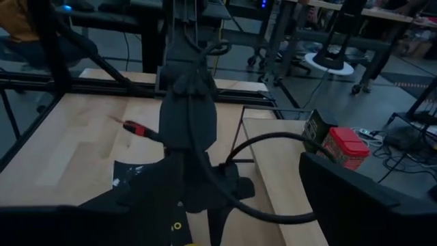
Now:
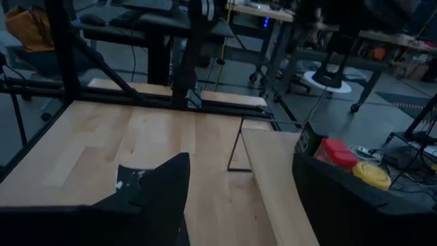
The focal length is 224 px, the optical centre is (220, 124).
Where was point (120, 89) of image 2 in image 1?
[113, 79]
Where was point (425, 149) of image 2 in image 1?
[428, 129]
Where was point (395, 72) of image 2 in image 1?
[397, 50]
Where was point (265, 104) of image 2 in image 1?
[265, 89]
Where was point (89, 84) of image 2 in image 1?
[81, 75]
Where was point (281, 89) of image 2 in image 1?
[281, 73]
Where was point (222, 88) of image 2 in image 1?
[220, 73]
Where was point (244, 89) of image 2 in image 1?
[242, 74]
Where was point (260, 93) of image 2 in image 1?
[259, 77]
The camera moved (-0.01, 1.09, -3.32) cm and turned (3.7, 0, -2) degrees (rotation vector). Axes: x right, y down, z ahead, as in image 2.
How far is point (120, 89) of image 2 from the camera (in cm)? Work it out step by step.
Same point in image 1: (113, 79)
Lens distortion: small
With the camera's turn undone = (113, 79) rotated by (-3.7, 0, 2) degrees = (116, 90)
Disparity in x = 116 - 120 = -4 px, too small to triangulate
Depth by eye ~ 86.0 cm
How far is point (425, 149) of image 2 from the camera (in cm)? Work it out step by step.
Same point in image 1: (428, 129)
Lens distortion: small
With the camera's turn undone = (428, 129) rotated by (-3.7, 0, 2) degrees = (428, 151)
Disparity in x = 428 - 425 = 3 px, too small to triangulate
Depth by eye ~ 223.7 cm
